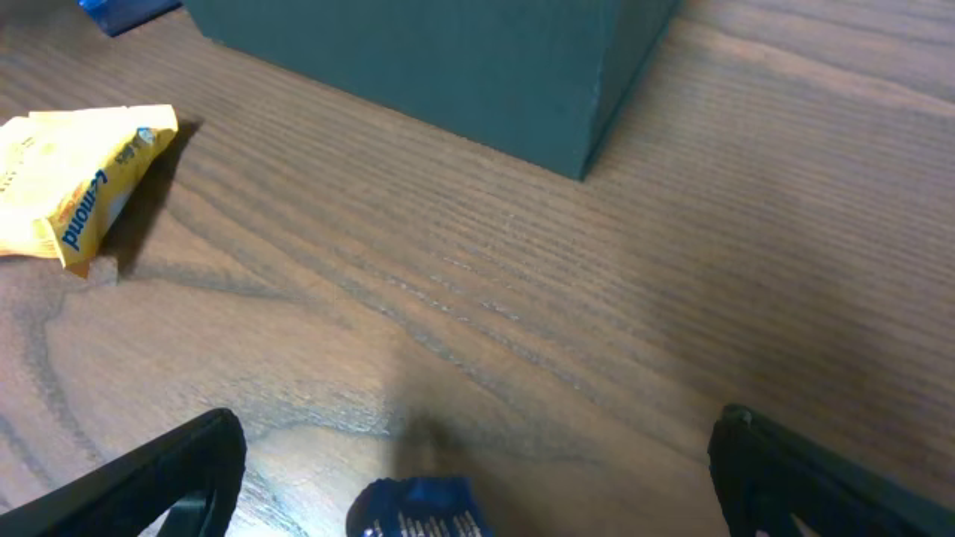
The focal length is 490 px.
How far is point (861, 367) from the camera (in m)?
0.147
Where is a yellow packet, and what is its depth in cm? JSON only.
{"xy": [78, 155], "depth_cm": 17.5}
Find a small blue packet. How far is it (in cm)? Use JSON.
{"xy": [423, 506], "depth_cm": 11.9}
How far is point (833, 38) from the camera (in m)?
0.215
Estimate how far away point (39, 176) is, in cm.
16.7
